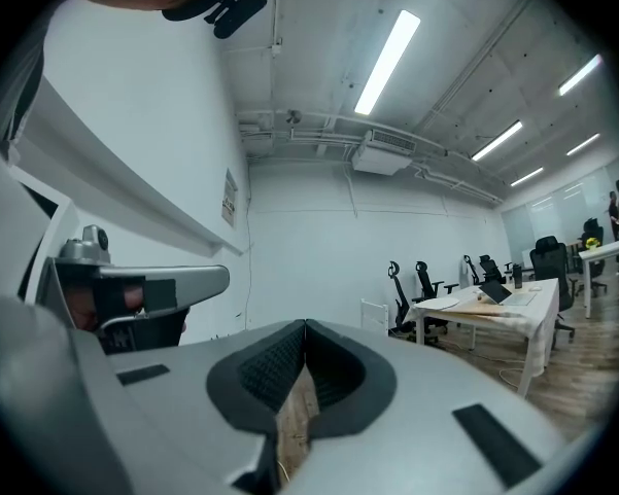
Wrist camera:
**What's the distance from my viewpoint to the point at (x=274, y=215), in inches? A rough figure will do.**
86

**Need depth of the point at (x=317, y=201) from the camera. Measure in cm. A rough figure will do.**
233

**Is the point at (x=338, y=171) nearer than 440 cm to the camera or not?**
yep

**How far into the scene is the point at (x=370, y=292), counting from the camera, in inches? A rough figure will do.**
86

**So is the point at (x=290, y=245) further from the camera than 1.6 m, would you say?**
yep

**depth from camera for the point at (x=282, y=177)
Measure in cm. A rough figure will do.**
232

